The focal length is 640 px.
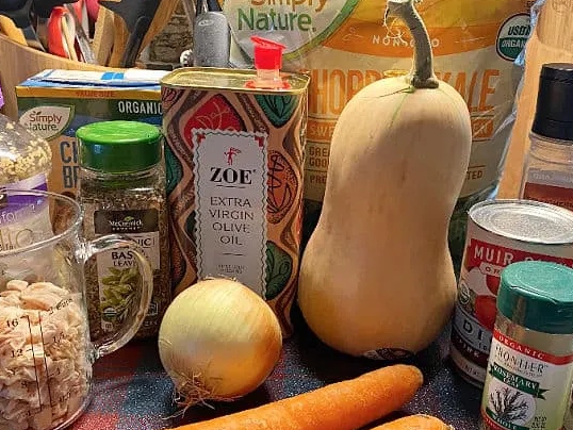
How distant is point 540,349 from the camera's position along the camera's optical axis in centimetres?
49

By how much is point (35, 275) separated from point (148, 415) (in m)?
0.17

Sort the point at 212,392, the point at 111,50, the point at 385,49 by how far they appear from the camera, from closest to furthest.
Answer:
the point at 212,392, the point at 385,49, the point at 111,50

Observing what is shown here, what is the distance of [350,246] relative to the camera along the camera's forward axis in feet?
2.03

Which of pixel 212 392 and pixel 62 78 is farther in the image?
pixel 62 78

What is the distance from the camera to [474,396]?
24.1 inches

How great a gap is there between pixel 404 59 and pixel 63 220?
1.28ft

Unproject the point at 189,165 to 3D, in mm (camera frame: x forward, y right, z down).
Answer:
(629, -95, -48)

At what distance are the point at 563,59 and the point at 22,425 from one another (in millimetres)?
939

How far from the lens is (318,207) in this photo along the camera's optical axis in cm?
75

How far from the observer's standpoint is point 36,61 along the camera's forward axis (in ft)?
2.56

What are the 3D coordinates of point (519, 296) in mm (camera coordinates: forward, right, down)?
(484, 179, 63)

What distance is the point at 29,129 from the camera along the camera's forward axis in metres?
0.70

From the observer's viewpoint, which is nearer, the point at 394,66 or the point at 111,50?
the point at 394,66

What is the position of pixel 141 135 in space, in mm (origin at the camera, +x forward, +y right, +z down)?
(610, -137, -75)

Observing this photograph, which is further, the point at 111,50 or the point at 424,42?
the point at 111,50

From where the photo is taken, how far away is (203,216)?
25.4 inches

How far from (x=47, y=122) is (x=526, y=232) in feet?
1.65

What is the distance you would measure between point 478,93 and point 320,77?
18 cm

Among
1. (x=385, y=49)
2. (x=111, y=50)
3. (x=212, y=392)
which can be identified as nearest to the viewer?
(x=212, y=392)

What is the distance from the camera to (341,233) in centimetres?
63

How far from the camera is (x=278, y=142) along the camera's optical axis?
616mm

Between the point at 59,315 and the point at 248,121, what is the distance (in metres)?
0.24
